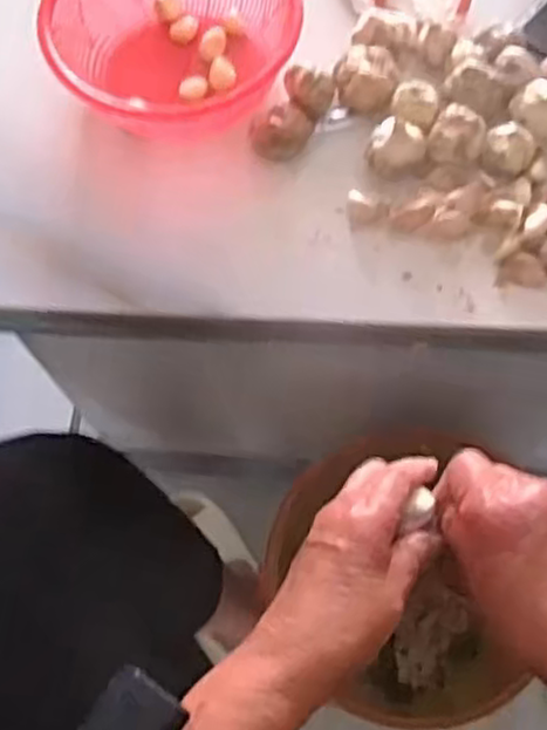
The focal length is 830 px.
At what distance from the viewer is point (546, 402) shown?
2.621 feet

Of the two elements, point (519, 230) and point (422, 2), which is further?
point (422, 2)

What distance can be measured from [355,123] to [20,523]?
35.3cm

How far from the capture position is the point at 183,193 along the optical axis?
595 mm

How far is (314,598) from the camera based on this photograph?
1.248 feet

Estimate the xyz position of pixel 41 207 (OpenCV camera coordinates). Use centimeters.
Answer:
(-16.1, -10.9, 59.8)

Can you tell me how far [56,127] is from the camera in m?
0.61

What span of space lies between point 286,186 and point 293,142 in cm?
3.0

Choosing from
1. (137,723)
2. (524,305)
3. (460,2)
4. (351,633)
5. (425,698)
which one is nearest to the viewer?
(137,723)

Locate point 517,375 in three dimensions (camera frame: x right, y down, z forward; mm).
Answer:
(242, 10, 806)

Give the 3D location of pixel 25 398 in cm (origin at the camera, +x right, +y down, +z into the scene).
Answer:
(-31.4, 4.4, 108.6)

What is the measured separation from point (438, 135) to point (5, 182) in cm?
30.1

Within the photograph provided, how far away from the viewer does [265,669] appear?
1.211 feet

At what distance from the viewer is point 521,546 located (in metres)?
0.37

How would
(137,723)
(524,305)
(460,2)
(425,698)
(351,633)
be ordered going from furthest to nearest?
(425,698)
(460,2)
(524,305)
(351,633)
(137,723)

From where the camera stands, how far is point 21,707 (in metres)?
0.51

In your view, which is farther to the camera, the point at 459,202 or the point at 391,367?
the point at 391,367

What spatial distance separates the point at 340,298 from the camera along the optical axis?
21.10 inches

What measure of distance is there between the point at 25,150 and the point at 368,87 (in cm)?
24.5

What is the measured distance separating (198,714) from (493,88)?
43.6cm

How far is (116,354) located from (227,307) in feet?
1.27

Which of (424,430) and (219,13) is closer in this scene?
(219,13)

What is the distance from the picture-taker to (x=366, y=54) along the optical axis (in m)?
0.58
